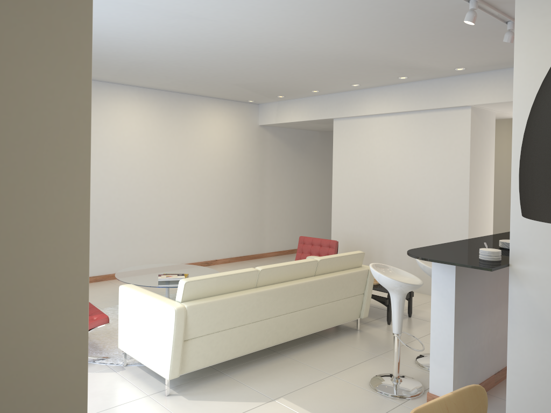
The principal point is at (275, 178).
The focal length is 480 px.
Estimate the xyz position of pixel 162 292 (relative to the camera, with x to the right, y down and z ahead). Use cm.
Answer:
(-165, 167, 696)

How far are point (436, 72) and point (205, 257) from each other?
521 centimetres

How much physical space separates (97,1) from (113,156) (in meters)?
4.05

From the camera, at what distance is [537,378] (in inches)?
118

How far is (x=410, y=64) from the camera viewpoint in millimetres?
6058

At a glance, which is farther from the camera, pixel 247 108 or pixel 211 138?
pixel 247 108

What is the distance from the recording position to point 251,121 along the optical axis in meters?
9.68

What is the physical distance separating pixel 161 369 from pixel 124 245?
4.43 m

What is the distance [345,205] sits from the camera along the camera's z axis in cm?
825

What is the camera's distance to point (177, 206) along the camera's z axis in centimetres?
855

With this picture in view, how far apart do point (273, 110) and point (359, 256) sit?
16.0 feet

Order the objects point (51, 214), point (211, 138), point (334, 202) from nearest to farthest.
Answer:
point (51, 214)
point (334, 202)
point (211, 138)

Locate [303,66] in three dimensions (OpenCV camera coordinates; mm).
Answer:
(375, -1479, 6318)

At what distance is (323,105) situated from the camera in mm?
8531

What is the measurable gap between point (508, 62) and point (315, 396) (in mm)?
4552

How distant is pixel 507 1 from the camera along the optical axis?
3.84 metres

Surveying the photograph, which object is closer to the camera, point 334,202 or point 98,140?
point 98,140

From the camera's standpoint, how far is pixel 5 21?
56.7 inches

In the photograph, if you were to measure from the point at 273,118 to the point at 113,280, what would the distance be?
4.25 m

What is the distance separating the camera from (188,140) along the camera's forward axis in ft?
28.4

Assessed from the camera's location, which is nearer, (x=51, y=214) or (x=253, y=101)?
(x=51, y=214)

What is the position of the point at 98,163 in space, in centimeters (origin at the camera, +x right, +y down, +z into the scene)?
(-281, -23, 755)

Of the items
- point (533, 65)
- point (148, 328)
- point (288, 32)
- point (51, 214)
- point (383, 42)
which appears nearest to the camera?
point (51, 214)
